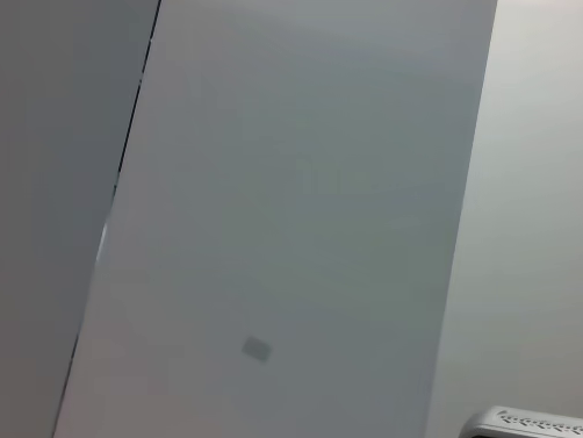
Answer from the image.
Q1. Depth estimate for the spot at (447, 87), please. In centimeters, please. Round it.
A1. Approximately 86 centimeters.

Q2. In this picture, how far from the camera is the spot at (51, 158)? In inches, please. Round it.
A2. Approximately 27 inches.

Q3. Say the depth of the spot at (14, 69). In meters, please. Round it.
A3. Approximately 0.61 meters.

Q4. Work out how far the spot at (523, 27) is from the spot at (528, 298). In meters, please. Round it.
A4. Approximately 1.01 meters.

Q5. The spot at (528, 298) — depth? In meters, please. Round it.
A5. Approximately 2.52 meters.

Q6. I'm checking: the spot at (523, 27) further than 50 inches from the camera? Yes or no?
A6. Yes.

